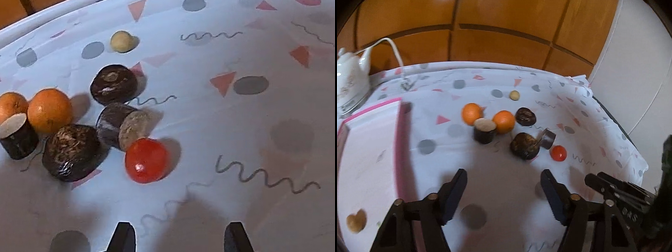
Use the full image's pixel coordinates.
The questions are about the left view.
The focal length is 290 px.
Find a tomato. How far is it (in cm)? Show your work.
Location: (146, 160)
Edges: (124, 160), (169, 160)
Span in the image = 169 − 124 = 45 px
Actual span ≈ 2.9 cm
Distance from the camera = focal length × actual span ÷ span in the image = 290 × 2.9 ÷ 45 = 18.7 cm
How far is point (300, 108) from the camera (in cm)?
20.5
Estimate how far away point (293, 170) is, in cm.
17.2
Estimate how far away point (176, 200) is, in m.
0.177
